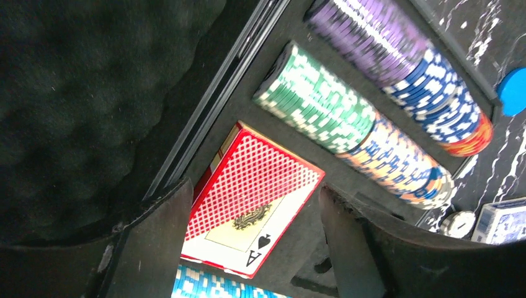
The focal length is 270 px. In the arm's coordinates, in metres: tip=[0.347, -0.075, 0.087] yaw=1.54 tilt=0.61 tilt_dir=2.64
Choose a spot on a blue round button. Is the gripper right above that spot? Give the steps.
Blue round button: at (512, 87)
Going straight down, the gripper lands at: (249, 177)
Error right in the picture ≈ 0.296 m
Error up in the picture ≈ 0.038 m
Picture right, in the arm's axes = (cos(yaw), sin(yaw)) = (cos(1.54), sin(1.54)) = (0.031, 1.000)
Picture up, in the arm's axes = (-sin(yaw), cos(yaw)) = (-1.000, 0.031)
Move = error right × picture right + error up × picture up = 0.296 × (0.031, 1.000) + 0.038 × (-1.000, 0.031) = (-0.029, 0.297) m
Target = tip + move = (0.347, -0.075) + (-0.029, 0.297) = (0.318, 0.222) m
Length of the move = √((-0.029)² + 0.297²) = 0.298 m
Lined up (within 0.02 m)? 0.298 ≥ 0.02, so no
